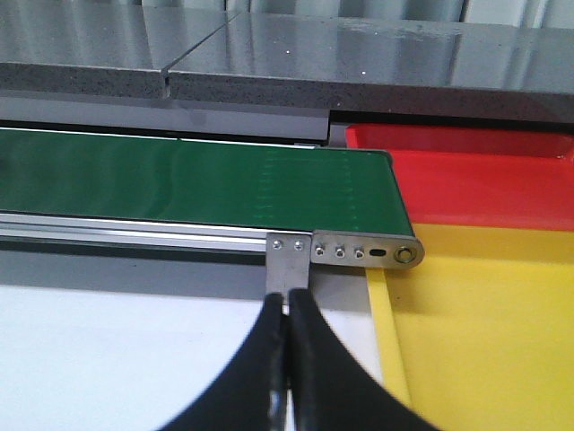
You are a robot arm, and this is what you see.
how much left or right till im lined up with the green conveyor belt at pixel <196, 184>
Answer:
For the green conveyor belt at pixel <196, 184>: 7.9 centimeters to the left.
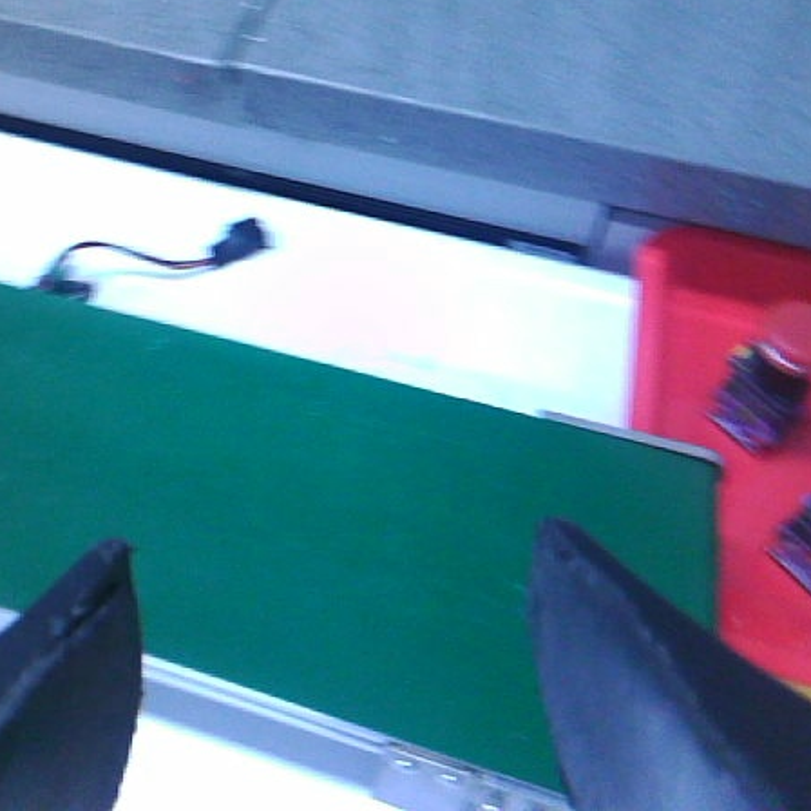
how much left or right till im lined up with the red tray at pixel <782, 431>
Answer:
For the red tray at pixel <782, 431>: 22.5 centimeters to the right.
